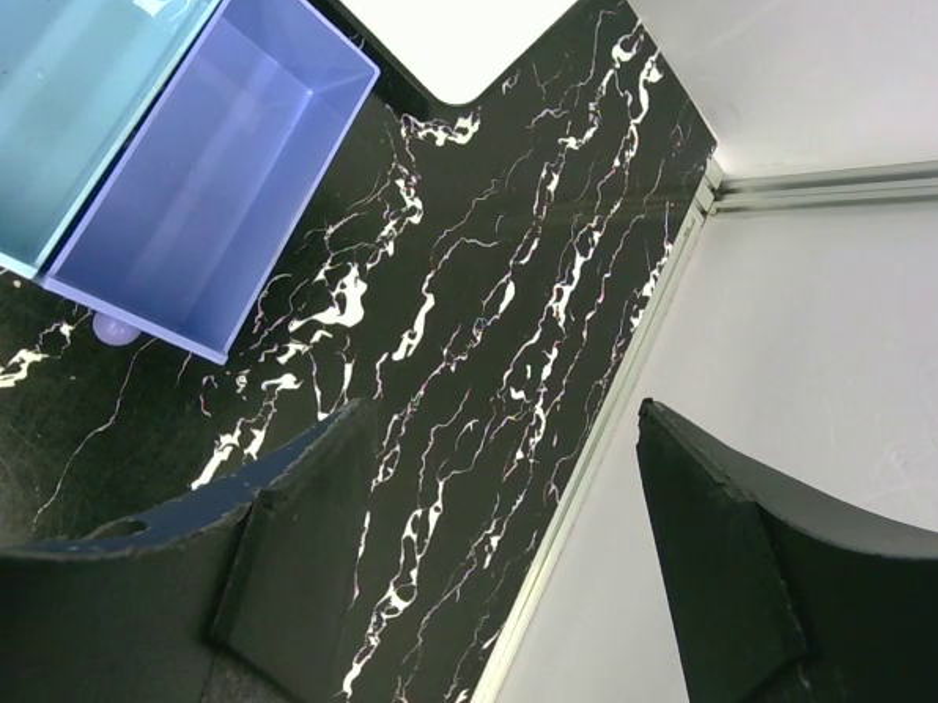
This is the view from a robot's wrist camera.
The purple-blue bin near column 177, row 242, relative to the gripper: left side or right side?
left

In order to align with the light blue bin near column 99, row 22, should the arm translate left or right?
left

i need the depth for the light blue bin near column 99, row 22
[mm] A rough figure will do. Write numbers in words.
two hundred ninety-two millimetres

